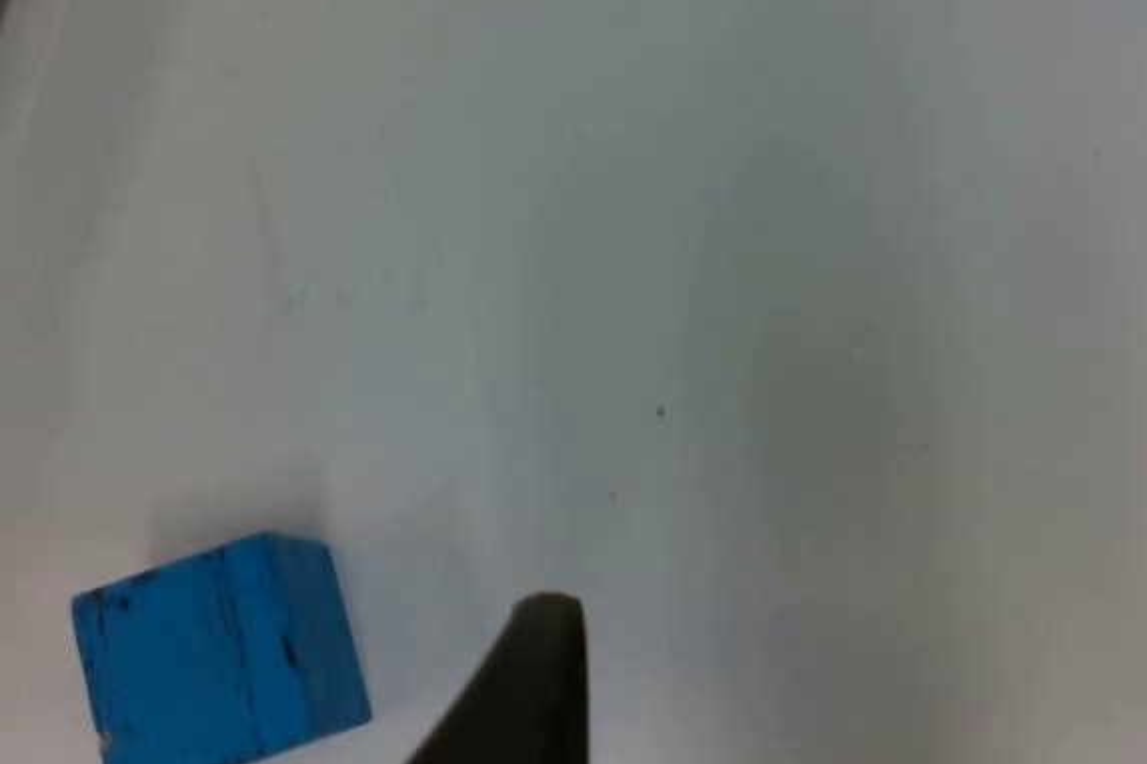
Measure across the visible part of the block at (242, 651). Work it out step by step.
Actual size ≈ 6.6 cm
Edges: (90, 702), (349, 616)
Size in pixels = sqrt((349 - 90)^2 + (702 - 616)^2) = 273 px
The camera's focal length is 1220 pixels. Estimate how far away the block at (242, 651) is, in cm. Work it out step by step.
Distance = focal length * actual size / size in pixels = 1220 * 6.6 / 273 = 29.5 cm
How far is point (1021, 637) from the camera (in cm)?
32.2
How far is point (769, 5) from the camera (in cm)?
37.2
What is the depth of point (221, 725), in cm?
28.1
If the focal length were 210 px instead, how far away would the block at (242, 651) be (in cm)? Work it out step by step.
Distance = focal length * actual size / size in pixels = 210 * 6.6 / 273 = 5.1 cm
